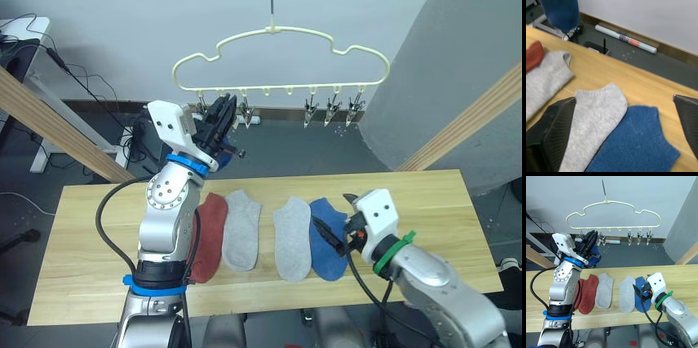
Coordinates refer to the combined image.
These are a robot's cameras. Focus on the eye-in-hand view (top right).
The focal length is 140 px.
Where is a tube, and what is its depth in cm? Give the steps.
Pixel: (625, 38)
Endpoints: (595, 26), (656, 51)
Size in the image = √((656 − 595)² + (51 − 26)²) = 66 px
Real size ≈ 58.4 cm
Depth = focal length × real size ÷ size in the image = 140 × 58.4 ÷ 66 = 123.9 cm
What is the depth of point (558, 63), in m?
0.27
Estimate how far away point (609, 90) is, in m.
0.23
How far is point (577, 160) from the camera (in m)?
0.18
